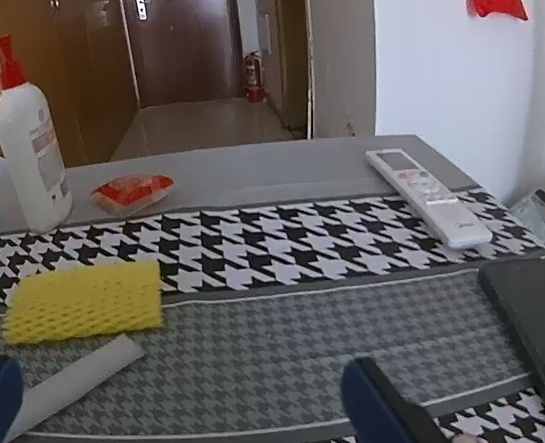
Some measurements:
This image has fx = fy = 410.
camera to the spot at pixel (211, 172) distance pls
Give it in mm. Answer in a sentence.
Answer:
The range from the camera to the spot at pixel (211, 172) is 455 mm.
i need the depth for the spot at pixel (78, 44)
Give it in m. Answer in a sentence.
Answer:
The camera is separated from the spot at pixel (78, 44) by 1.968 m.
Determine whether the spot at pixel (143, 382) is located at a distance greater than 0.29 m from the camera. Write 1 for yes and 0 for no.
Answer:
0
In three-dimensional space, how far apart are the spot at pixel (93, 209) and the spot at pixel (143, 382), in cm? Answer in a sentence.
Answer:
In the real scene, the spot at pixel (93, 209) and the spot at pixel (143, 382) are separated by 23.6 cm, point to point.
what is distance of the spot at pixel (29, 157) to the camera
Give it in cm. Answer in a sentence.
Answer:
Relative to the camera, the spot at pixel (29, 157) sits at a depth of 31.8 cm.
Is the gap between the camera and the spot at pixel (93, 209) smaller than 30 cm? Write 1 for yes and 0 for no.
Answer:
0
